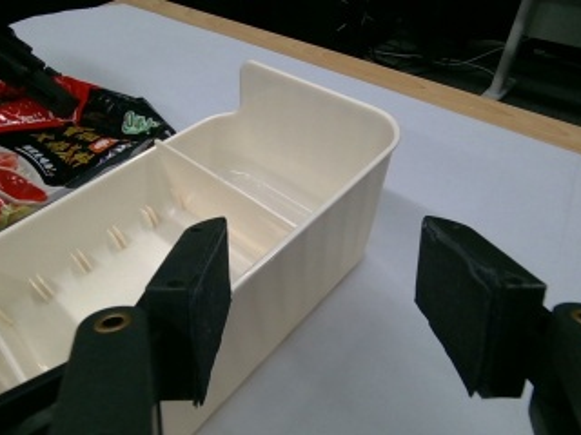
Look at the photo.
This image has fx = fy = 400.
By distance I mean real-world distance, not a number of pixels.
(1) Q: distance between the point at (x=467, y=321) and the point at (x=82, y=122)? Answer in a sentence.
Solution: The Euclidean distance from the point at (x=467, y=321) to the point at (x=82, y=122) measures 349 mm.
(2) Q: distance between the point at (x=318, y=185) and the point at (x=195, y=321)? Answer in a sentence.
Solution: The Euclidean distance from the point at (x=318, y=185) to the point at (x=195, y=321) measures 194 mm.
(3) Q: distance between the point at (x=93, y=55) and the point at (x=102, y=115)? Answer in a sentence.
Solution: The Euclidean distance from the point at (x=93, y=55) to the point at (x=102, y=115) measures 187 mm.
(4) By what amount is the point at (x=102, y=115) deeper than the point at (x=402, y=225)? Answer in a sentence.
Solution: Taking the point at (x=402, y=225) as the reference, the point at (x=102, y=115) is farther away by 69 mm.
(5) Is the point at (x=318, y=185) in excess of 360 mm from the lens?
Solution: No.
